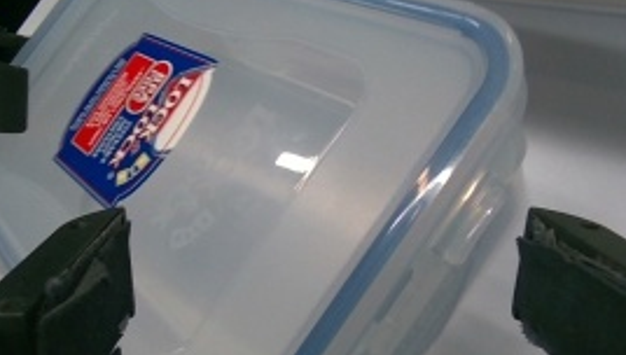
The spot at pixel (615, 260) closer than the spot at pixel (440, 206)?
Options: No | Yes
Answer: Yes
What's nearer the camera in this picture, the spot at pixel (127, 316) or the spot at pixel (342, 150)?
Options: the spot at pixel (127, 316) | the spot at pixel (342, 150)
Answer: the spot at pixel (127, 316)
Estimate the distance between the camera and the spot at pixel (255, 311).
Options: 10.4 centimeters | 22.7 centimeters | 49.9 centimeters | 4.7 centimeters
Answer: 10.4 centimeters
